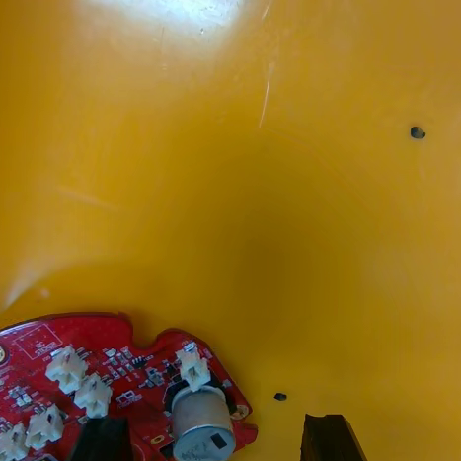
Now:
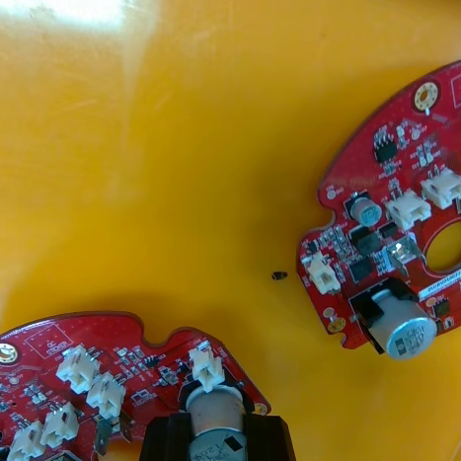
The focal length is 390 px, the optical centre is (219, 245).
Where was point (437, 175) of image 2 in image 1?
out of view
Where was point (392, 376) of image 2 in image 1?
out of view
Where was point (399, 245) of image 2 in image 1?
out of view
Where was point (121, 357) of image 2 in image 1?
moved
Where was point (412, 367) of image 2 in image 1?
out of view
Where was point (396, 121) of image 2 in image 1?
out of view
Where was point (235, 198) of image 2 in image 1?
out of view
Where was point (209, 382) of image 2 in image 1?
moved
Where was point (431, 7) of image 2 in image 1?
out of view
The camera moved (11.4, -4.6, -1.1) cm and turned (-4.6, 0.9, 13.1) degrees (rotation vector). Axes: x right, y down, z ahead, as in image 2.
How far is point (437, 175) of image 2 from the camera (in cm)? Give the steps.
Match in image 1: out of view, so can't triangulate
Estimated depth ≈ 10.1 cm
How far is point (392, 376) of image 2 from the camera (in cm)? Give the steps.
Match in image 1: out of view, so can't triangulate
Estimated depth ≈ 14.5 cm
